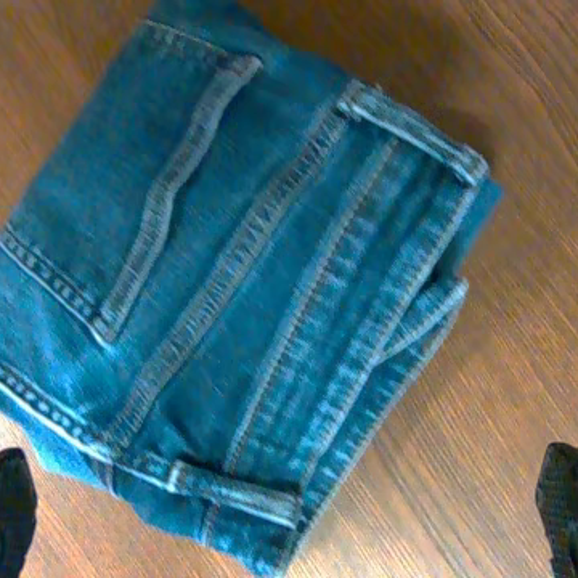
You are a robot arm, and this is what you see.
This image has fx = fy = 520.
Please find the distance between the light blue jeans located at column 198, row 326 and the gripper's fingertips.
147 millimetres
